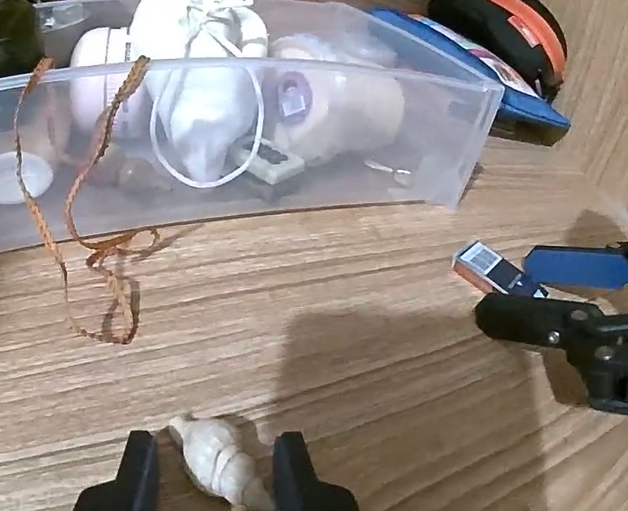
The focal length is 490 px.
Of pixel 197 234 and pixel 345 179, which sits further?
pixel 345 179

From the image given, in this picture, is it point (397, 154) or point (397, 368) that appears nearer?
point (397, 368)

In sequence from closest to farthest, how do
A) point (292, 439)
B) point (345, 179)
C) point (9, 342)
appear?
point (292, 439)
point (9, 342)
point (345, 179)

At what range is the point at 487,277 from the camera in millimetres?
214

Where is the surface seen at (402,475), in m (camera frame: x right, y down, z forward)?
(0.029, 0.064, 0.133)

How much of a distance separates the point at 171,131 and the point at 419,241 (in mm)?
129

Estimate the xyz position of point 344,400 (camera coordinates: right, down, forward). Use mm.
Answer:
(11, 46, 150)

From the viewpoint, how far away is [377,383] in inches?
6.26

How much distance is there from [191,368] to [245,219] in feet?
0.29

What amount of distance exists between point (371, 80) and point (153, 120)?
0.295 feet

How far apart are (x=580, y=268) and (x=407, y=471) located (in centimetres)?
14.4

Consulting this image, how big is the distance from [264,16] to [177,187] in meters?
0.19

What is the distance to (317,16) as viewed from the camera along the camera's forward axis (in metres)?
0.33

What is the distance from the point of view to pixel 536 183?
1.146 ft

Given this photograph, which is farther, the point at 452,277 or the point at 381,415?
the point at 452,277

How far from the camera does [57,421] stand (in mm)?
118

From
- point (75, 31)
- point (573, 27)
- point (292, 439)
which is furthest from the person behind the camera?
point (573, 27)

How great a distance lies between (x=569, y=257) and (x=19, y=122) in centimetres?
24.1

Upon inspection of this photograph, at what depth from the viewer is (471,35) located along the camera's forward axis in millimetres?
420

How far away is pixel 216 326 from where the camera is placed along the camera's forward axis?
0.532ft

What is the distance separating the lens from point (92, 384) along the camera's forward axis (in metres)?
0.13

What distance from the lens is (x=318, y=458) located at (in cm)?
13.1

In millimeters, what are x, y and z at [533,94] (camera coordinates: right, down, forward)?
(202, -147, 388)
